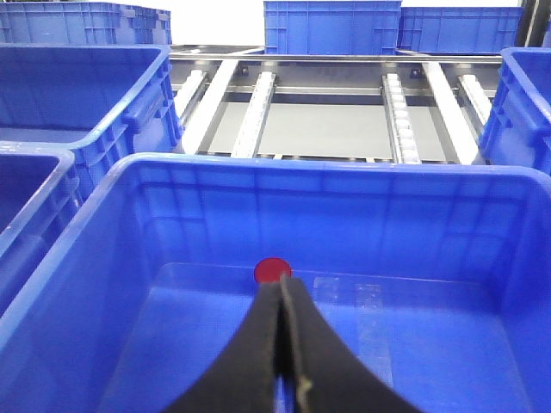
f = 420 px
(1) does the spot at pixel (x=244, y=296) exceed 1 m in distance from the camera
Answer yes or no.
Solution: No.
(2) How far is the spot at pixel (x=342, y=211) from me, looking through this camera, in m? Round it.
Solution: Around 0.45 m.
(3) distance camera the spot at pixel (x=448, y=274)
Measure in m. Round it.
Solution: Around 0.50 m.
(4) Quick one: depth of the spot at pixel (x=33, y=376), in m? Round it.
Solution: Around 0.31 m.
